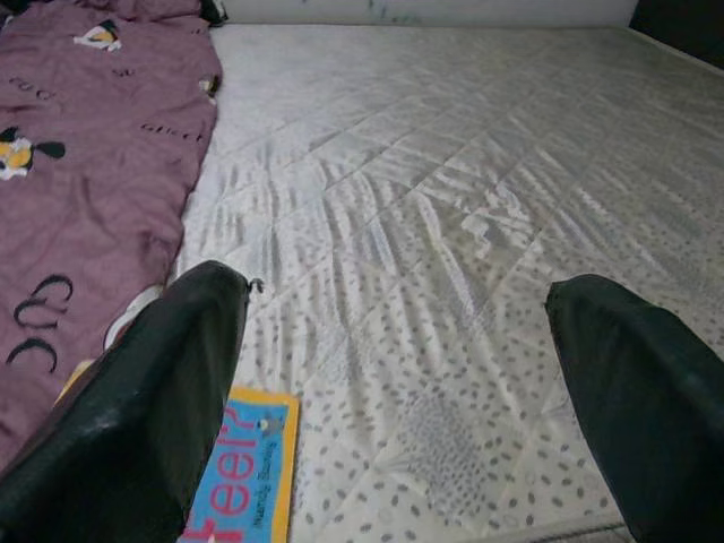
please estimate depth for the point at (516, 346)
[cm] roughly 47.2 centimeters
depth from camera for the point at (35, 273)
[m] roughly 0.470 meters
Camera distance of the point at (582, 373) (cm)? roughly 9.0 centimeters
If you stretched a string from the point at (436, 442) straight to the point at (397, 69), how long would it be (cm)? roughly 90.8 centimeters
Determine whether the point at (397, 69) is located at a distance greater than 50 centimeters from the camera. yes
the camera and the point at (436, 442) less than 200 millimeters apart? no
